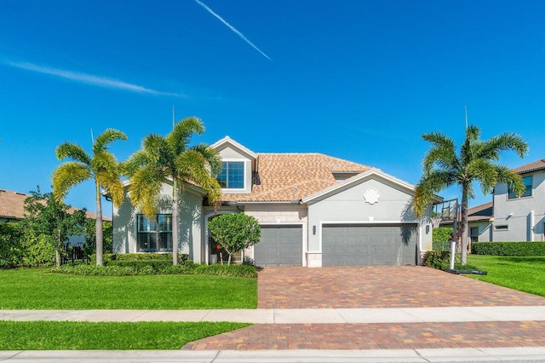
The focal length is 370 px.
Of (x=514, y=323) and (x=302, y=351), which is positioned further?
(x=514, y=323)

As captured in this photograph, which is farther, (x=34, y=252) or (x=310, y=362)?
(x=34, y=252)

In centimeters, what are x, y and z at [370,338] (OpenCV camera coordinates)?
(180, 287, 680)

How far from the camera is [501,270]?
17094mm

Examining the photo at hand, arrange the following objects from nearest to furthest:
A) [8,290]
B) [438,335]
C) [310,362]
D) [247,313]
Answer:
[310,362]
[438,335]
[247,313]
[8,290]

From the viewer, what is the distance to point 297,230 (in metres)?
19.7

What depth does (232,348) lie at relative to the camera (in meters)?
6.19

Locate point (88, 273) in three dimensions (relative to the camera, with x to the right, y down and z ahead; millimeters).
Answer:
(-7593, 3787, 15398)

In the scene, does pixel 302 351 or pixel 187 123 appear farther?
pixel 187 123

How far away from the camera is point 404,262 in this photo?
1941 cm

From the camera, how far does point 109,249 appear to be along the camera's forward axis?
2128 cm

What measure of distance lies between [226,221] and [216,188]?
5.58 ft

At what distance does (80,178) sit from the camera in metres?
16.5

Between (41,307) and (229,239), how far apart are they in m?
7.74

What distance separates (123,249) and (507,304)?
15.8 meters

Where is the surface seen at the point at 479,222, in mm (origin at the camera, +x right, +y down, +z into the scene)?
(17859, 3572, 32188)

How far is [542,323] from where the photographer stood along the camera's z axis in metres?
7.96

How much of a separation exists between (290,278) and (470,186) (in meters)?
9.62

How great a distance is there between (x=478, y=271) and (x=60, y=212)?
62.9 ft

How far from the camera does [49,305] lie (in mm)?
9523

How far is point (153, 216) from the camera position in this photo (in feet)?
57.2

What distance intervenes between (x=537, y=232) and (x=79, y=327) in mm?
29947

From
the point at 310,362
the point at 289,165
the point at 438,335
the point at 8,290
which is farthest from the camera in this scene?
the point at 289,165
